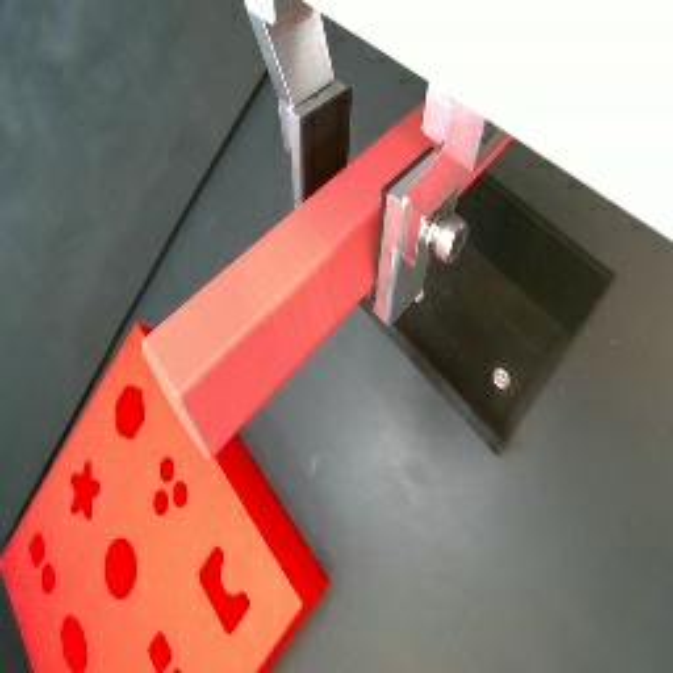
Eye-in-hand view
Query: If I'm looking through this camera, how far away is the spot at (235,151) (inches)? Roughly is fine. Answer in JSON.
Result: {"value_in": 16}
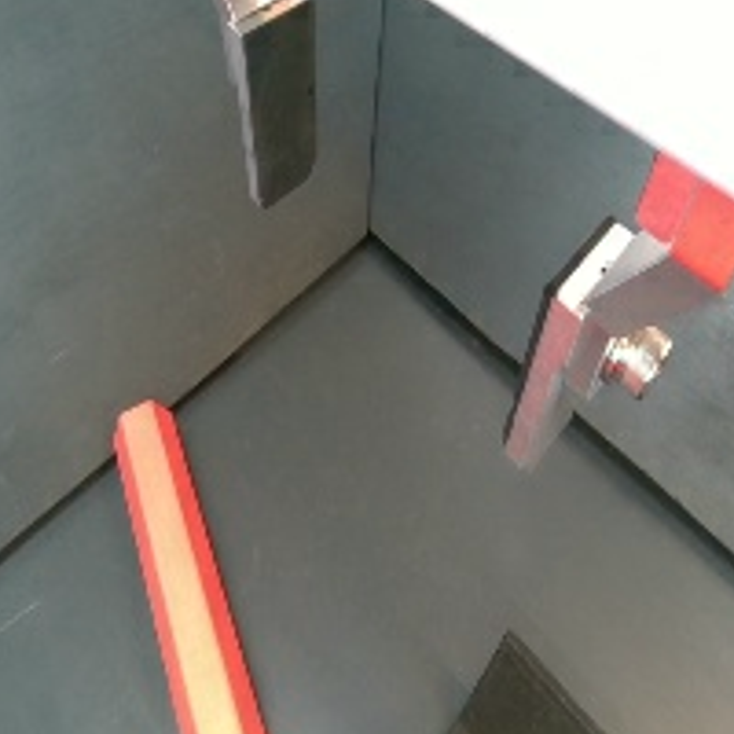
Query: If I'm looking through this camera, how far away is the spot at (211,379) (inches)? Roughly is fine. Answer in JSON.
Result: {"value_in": 14}
